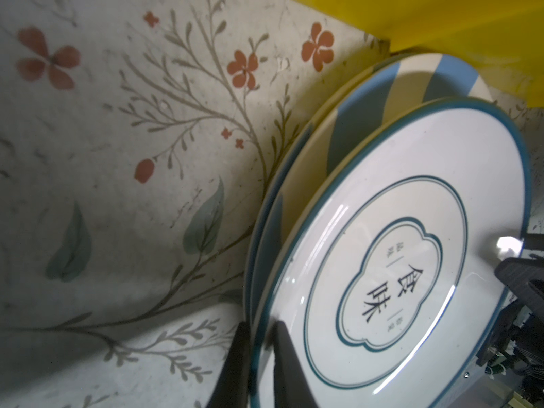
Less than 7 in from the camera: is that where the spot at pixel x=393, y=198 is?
yes

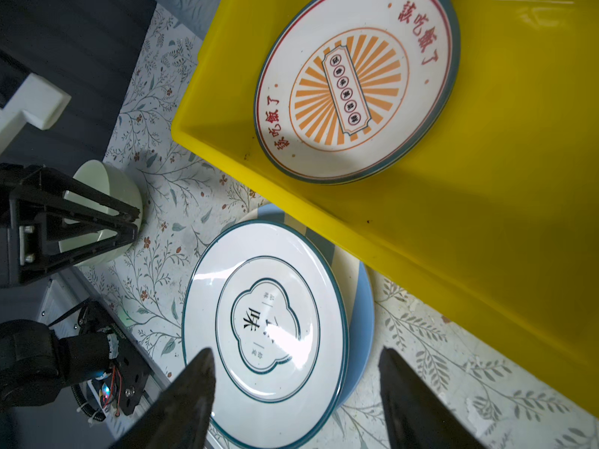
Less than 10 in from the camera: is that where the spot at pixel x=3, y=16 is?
no

